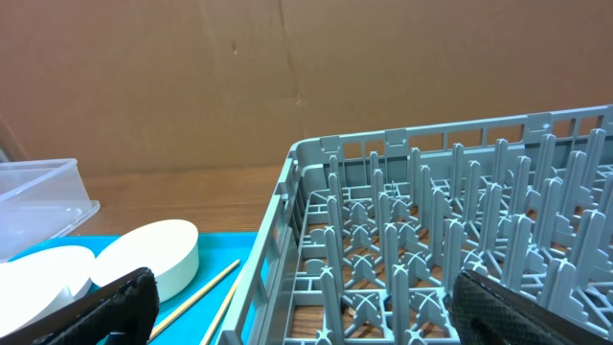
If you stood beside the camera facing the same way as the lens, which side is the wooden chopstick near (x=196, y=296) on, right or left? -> Left.
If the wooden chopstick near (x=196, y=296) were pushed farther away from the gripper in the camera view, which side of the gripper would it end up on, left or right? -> Left.
